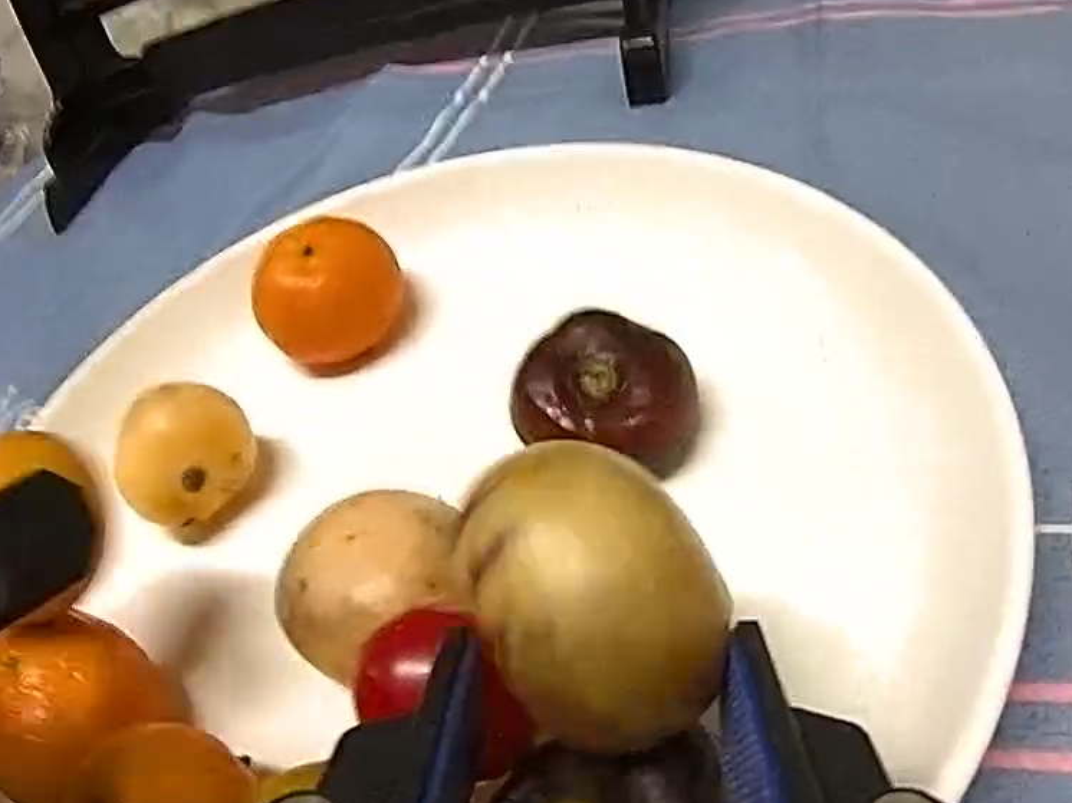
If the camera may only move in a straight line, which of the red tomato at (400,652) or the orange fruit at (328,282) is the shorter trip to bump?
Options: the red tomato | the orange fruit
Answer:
the red tomato
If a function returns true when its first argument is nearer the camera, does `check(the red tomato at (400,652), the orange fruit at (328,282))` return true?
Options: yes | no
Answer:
yes
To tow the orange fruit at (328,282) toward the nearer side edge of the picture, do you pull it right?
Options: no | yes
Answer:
no
